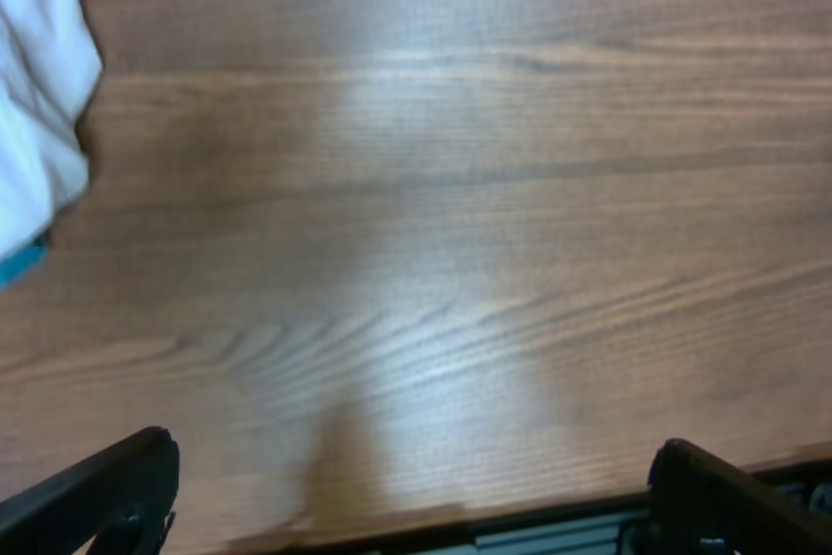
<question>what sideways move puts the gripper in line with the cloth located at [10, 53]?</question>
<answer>Left 18.6 centimeters.</answer>
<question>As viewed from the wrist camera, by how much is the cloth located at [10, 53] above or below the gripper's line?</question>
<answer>Up 6.5 centimeters.</answer>
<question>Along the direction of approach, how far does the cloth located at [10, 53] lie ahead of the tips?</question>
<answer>17.8 centimeters.</answer>
